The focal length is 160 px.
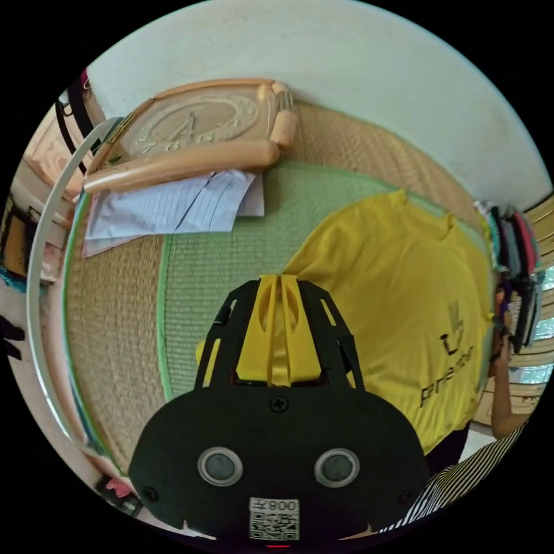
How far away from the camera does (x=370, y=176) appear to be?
21.8cm

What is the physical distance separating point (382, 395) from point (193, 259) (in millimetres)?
306

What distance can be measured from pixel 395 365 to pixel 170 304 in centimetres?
29.9

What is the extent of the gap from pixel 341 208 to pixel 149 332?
0.936 feet

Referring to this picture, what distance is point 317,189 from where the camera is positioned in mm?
197

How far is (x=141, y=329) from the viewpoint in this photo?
0.478 ft

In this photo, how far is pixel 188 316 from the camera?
0.510 feet

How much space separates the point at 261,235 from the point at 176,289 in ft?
0.370

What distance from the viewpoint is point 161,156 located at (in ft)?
0.375

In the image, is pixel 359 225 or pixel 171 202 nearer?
pixel 171 202

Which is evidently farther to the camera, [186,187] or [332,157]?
[332,157]

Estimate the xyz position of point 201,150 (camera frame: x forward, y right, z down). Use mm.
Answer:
(121, -77, -131)

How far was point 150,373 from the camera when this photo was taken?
5.46 inches

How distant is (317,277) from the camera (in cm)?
17.6

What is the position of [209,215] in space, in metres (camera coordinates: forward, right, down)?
(0.149, -0.069, -0.067)

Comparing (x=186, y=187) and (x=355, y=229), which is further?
(x=355, y=229)

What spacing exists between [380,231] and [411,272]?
0.264 feet

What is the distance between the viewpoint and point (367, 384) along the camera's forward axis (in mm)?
167

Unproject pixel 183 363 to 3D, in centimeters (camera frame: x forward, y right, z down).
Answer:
(14.7, -10.3, 9.0)

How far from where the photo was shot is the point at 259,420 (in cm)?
4.1

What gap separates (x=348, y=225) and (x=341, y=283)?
0.077 metres
